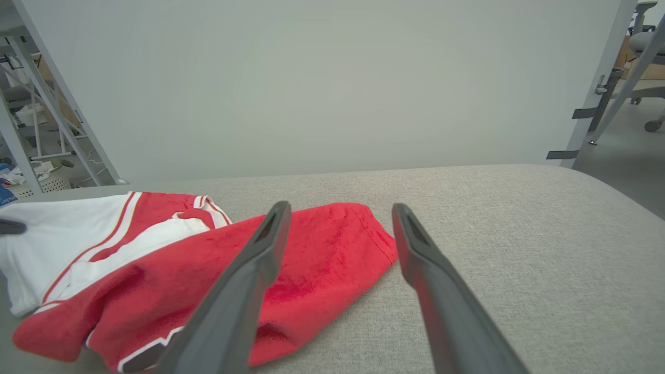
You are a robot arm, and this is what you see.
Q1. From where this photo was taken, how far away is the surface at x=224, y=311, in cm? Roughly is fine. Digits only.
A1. 6

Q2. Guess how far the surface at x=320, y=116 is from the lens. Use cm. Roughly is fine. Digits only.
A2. 56

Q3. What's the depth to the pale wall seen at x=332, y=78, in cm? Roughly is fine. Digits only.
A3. 52

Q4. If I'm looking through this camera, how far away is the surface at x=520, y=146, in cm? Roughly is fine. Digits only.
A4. 55

